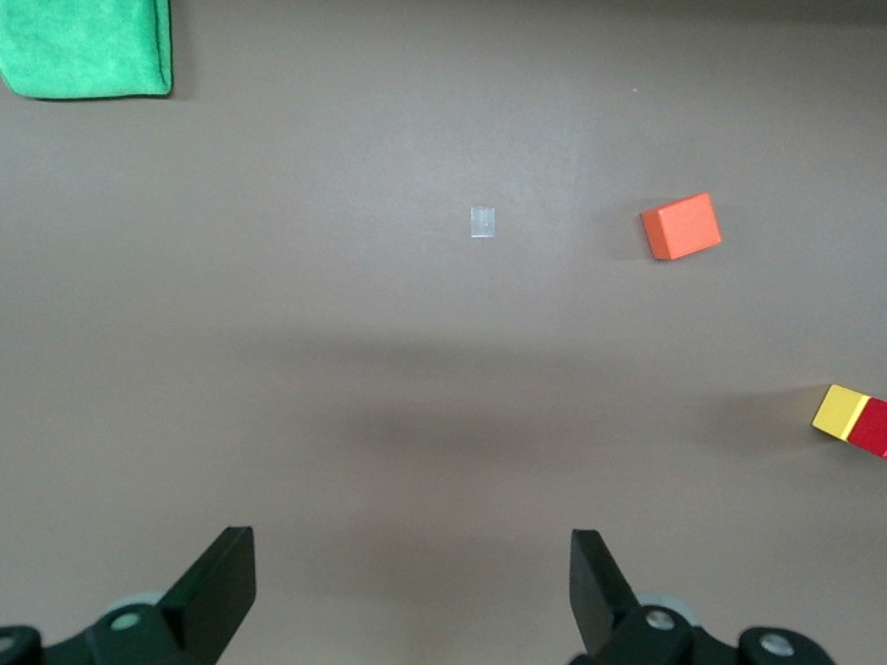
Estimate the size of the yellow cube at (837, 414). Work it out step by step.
True size: about 4.7 cm
Edges: (829, 432), (850, 390)
Apparent size = sqrt((850 - 829)^2 + (432 - 390)^2) = 47 px
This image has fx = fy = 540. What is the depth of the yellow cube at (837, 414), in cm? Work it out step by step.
Distance from the camera = focal length * true size / apparent size = 540 * 4.7 / 47 = 54.0 cm
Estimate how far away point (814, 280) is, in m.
0.540
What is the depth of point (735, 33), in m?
0.504
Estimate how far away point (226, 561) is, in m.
0.131
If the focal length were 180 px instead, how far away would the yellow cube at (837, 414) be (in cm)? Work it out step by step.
Distance from the camera = focal length * true size / apparent size = 180 * 4.7 / 47 = 18.0 cm
